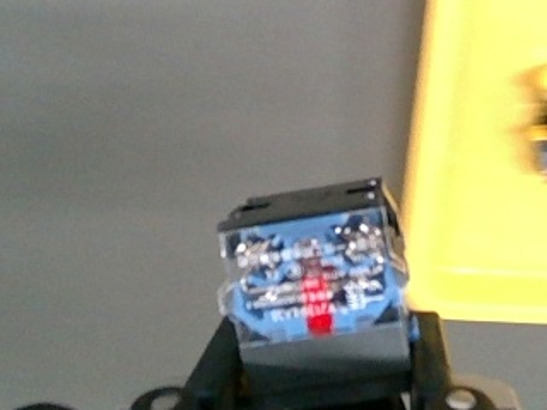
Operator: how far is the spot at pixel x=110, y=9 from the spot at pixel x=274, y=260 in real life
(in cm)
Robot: Roughly 34.2 cm in a straight line.
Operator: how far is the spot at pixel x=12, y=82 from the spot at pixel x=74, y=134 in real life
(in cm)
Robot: Roughly 5.2 cm in a straight line.
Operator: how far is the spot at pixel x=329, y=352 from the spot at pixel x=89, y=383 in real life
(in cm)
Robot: Roughly 49.9 cm in a straight line.
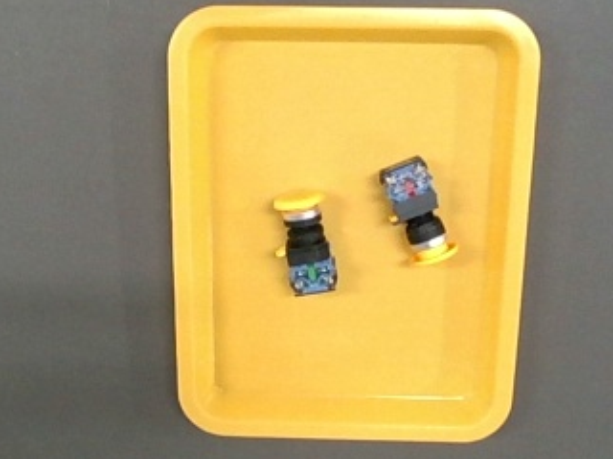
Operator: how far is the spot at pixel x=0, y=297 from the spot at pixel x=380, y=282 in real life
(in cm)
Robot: Roughly 31.3 cm in a straight line.
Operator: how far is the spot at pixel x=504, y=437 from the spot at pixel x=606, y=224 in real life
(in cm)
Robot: Roughly 19.5 cm in a straight line.
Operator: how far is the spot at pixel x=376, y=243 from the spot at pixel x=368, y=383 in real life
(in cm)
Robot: Roughly 11.9 cm in a straight line.
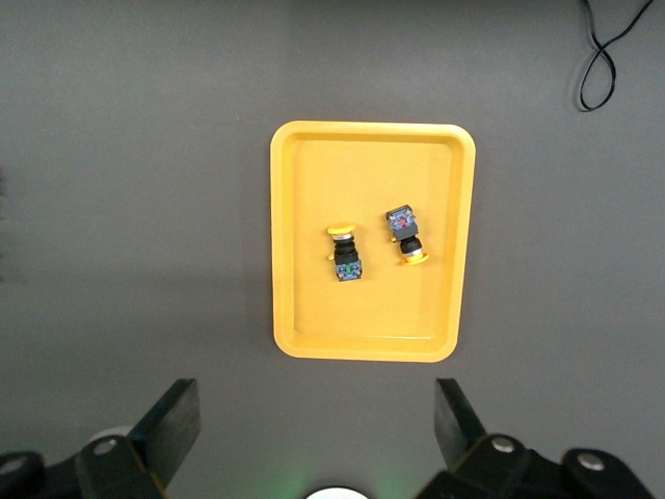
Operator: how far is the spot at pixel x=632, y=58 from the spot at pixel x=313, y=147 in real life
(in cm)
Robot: Roughly 42.3 cm in a straight line.
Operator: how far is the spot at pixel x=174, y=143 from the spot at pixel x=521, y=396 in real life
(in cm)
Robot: Roughly 64.2 cm in a straight line.
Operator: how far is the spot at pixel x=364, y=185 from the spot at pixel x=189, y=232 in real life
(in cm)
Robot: Roughly 26.3 cm in a straight line.
